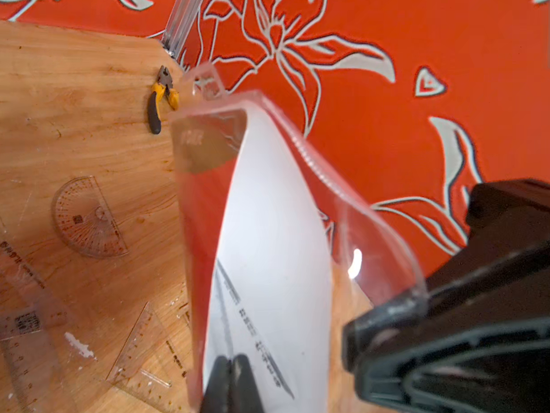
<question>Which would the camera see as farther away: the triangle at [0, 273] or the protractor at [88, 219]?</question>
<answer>protractor</answer>
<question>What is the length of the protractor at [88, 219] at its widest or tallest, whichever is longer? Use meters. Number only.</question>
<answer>0.088</answer>
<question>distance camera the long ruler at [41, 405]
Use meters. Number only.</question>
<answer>0.214</answer>
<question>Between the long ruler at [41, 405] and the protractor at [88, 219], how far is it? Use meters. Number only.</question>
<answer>0.155</answer>
